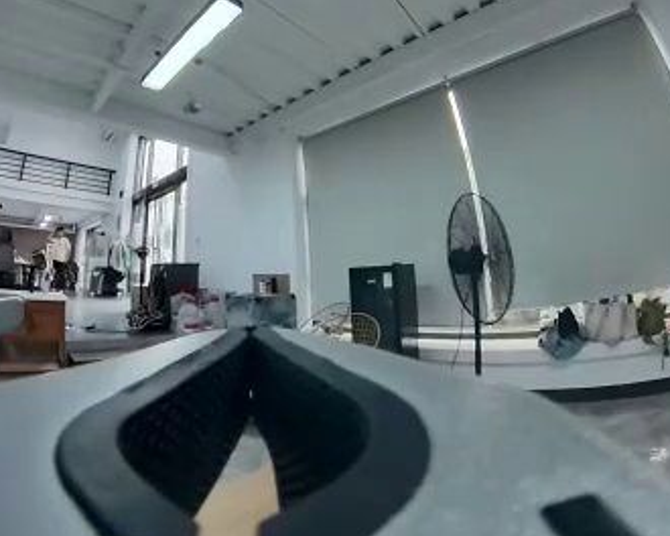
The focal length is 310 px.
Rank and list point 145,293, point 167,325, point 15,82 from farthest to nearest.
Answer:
point 145,293 > point 167,325 > point 15,82

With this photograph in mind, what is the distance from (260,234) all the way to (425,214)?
1864mm

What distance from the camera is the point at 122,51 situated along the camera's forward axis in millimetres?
1603

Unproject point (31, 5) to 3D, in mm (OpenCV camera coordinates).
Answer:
(-2032, -1715, 881)

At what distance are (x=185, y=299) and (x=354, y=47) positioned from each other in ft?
10.612

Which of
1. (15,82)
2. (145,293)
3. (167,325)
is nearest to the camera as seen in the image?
(15,82)

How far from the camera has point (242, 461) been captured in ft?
5.285

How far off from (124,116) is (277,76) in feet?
5.815

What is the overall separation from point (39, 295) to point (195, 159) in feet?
10.603

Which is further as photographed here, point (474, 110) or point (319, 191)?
point (319, 191)

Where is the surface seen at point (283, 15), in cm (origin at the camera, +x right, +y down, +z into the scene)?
(-28.4, -182.8, 172.2)

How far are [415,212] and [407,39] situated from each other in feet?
4.991

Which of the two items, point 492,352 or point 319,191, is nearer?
point 492,352

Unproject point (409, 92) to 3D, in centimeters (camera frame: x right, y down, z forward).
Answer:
(76.5, -156.1, 257.4)

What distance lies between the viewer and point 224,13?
4.160ft

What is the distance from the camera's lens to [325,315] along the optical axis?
3254 mm

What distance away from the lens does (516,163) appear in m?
2.249

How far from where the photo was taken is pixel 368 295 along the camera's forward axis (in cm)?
232.6

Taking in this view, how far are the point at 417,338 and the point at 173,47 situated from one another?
2.799 meters

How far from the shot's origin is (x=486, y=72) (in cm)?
224.3

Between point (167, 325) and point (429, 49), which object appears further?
point (167, 325)

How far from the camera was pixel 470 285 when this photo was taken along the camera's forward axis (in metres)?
2.057

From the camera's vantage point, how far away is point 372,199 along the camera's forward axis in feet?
9.657
